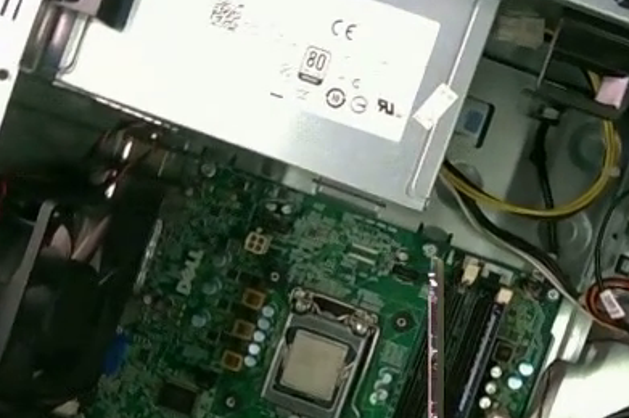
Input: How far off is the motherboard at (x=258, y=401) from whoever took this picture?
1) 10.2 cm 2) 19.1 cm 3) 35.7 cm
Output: 3)
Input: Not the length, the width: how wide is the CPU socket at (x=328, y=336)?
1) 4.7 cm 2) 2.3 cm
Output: 1)
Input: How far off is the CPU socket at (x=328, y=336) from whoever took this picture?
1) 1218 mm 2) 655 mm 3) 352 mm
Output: 3)
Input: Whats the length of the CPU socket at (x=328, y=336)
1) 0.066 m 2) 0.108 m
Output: 1)
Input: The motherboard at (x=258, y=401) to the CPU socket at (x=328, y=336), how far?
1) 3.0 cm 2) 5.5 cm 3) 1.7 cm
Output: 2)
